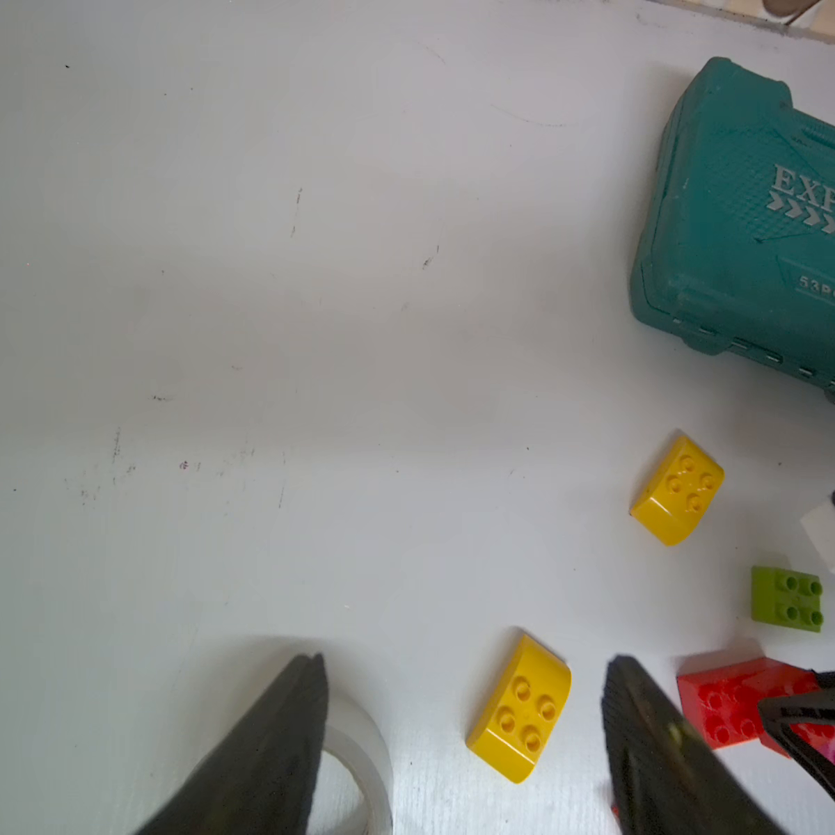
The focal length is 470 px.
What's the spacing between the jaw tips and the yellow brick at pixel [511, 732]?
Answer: 179 millimeters from the fingertips.
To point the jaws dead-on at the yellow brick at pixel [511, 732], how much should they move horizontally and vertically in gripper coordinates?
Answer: Move the gripper 23 millimeters to the right and 157 millimeters down.
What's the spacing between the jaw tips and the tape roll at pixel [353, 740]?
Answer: 154 millimeters from the fingertips.
